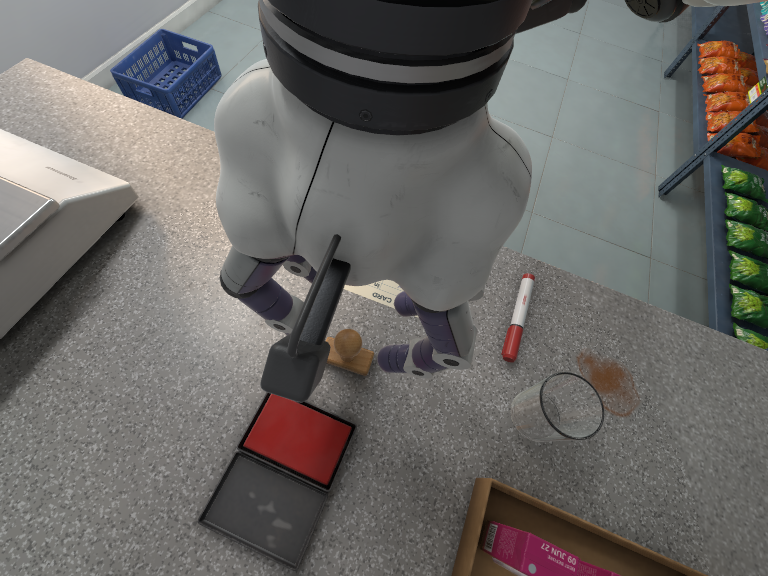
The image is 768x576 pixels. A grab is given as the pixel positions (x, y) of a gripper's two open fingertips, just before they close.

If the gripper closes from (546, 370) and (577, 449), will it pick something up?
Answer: Yes

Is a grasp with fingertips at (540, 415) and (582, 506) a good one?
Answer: No

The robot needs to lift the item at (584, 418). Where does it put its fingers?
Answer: [[539, 369], [575, 452]]

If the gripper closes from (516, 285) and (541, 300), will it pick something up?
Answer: No

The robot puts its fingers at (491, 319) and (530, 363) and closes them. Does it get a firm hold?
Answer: No

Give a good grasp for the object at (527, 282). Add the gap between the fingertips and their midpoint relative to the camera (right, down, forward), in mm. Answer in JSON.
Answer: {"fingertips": [[504, 312], [529, 322]], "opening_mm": 37, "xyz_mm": [184, 41, 505]}

